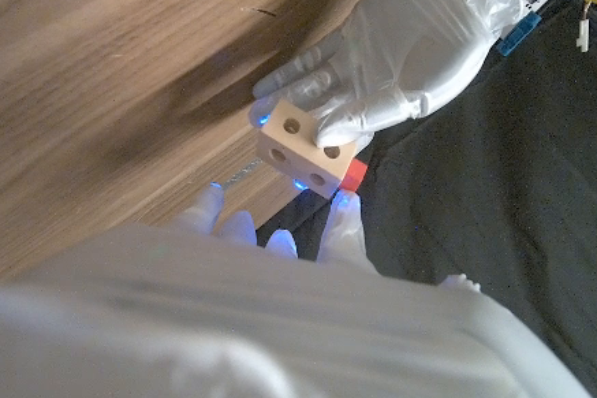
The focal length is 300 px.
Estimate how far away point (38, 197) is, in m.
0.219
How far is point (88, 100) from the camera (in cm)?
19.3
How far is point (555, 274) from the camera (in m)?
0.668
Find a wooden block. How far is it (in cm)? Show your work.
Position in the image: (314, 164)
Edges: (265, 124), (344, 174)
Apparent size = √((344 - 265)² + (174 - 124)²) = 93 px
Real size ≈ 6.6 cm
Distance from the camera = focal length × real size / apparent size = 300 × 6.6 / 93 = 21.3 cm
